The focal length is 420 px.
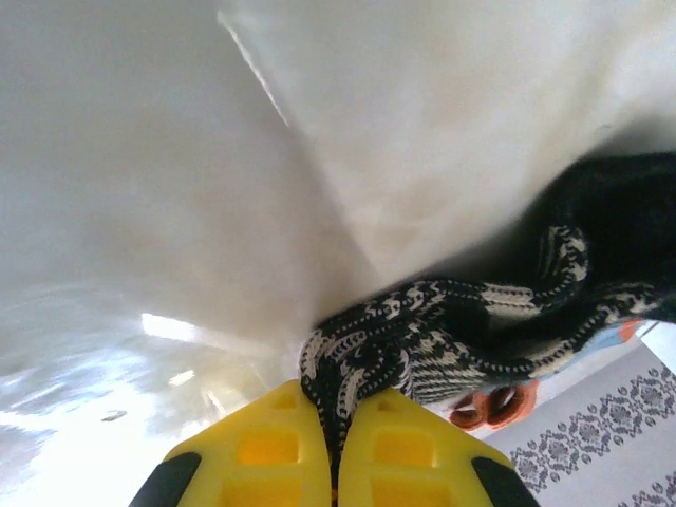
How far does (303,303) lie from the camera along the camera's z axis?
0.079m

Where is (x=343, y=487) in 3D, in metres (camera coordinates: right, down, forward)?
(0.002, 0.031, 0.056)

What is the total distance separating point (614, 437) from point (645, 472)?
0.059m

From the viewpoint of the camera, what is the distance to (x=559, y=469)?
68.9cm

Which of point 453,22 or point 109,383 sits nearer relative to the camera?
point 453,22

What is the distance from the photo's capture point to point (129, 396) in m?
0.077

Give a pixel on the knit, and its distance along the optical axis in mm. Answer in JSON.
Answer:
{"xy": [444, 333], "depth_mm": 95}

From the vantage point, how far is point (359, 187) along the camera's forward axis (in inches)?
2.37

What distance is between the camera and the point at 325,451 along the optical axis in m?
0.064

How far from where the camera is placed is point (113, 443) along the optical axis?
9.0cm

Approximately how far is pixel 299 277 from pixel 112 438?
57 millimetres

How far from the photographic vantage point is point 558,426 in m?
0.714

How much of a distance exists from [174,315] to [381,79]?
0.148ft

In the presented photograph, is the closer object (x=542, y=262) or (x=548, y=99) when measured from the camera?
(x=548, y=99)

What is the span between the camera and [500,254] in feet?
0.337

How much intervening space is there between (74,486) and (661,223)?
0.503 feet

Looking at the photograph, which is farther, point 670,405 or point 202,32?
point 670,405

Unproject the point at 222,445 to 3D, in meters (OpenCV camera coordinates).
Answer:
(-0.017, 0.030, 0.065)
